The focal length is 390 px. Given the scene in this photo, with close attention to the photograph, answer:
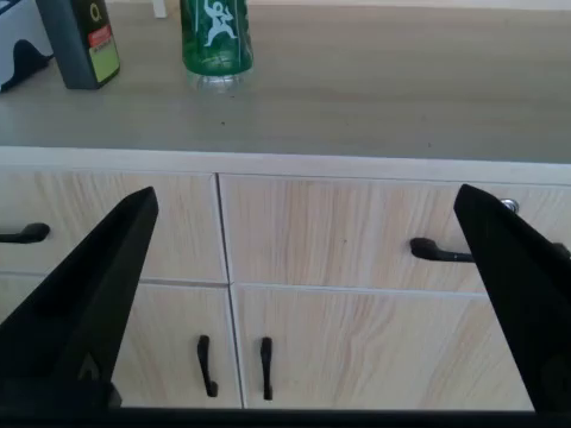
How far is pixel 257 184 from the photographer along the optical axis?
287 millimetres

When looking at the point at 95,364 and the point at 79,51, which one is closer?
the point at 95,364

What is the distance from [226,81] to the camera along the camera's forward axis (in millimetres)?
350

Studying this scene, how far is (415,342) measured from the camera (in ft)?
1.433

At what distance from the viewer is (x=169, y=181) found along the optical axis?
29.0cm

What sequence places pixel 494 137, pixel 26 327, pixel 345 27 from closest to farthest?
pixel 26 327, pixel 494 137, pixel 345 27

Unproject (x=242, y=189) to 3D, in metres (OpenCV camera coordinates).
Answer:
(-0.033, -0.019, 0.293)

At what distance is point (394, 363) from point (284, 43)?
1.367 feet

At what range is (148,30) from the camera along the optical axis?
1.710ft

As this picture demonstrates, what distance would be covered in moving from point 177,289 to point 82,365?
12.70 inches

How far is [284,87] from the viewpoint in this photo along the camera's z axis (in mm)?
375

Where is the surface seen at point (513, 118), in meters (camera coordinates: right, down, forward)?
(0.193, -0.081, 0.329)

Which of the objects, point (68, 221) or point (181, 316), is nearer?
point (68, 221)

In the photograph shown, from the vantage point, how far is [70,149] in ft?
0.939

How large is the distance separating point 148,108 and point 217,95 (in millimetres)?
63

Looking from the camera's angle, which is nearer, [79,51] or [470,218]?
[470,218]

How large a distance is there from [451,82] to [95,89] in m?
0.352

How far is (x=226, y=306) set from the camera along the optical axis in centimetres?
40.1

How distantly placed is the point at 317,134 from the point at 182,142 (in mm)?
102

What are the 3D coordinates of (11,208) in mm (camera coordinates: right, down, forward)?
(-227, -5, 316)

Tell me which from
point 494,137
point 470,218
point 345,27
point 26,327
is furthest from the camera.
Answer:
point 345,27

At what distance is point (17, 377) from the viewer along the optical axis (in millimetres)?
60

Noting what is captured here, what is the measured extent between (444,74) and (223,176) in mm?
275
